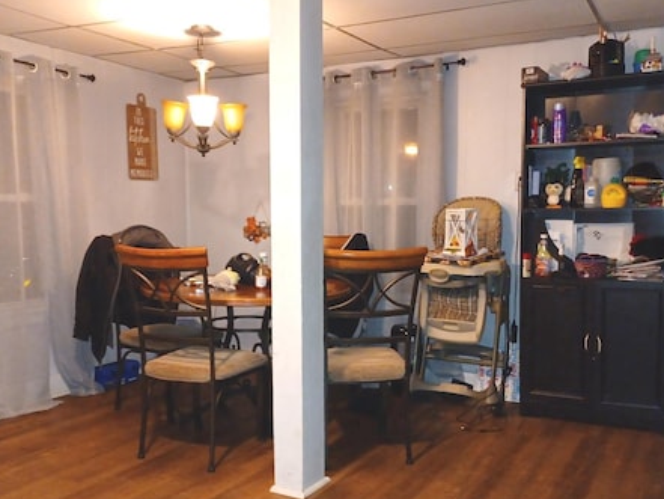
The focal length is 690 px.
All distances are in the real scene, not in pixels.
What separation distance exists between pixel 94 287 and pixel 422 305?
2.06 meters

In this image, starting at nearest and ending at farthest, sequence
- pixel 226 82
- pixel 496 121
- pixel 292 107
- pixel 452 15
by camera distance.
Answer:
pixel 292 107, pixel 452 15, pixel 496 121, pixel 226 82

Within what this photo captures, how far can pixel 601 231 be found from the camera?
4207mm

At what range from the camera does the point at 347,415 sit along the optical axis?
162 inches

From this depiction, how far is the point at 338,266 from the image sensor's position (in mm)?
3174

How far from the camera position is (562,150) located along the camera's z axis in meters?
4.29

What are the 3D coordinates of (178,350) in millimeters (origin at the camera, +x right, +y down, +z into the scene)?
(-806, 531, 3607)

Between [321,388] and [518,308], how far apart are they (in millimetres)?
1862

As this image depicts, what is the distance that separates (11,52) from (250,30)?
4.82 ft

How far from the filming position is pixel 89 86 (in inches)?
186

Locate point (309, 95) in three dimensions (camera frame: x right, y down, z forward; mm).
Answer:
(-94, -635, 2898)

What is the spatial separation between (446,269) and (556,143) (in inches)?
37.6

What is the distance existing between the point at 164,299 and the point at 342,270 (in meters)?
0.95

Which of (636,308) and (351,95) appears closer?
(636,308)

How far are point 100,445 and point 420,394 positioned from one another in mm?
2051

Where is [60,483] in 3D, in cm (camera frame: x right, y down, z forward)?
(-123, 106, 310)

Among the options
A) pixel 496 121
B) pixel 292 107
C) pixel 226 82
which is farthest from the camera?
pixel 226 82

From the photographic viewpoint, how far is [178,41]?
4.24 m

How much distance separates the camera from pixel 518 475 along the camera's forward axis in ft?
10.5

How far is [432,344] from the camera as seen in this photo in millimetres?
4479

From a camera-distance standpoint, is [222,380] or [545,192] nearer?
[222,380]

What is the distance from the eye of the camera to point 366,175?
470 centimetres

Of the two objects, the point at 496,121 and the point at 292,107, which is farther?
the point at 496,121
